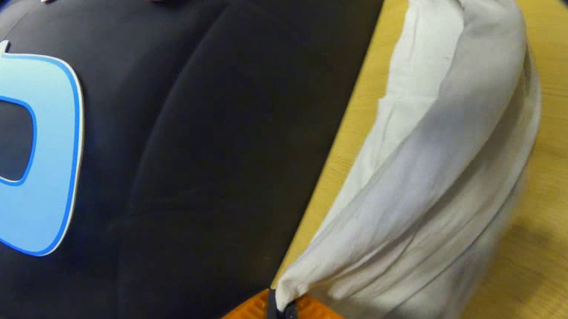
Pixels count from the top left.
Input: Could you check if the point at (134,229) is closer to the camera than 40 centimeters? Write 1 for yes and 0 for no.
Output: 1
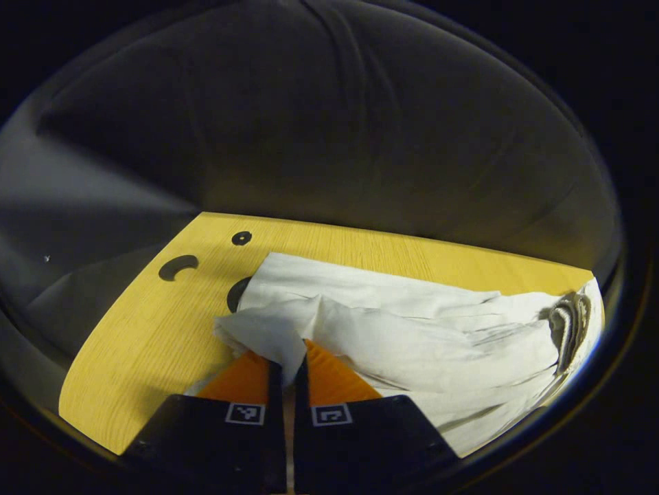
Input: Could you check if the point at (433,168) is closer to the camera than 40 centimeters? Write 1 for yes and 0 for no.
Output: 1
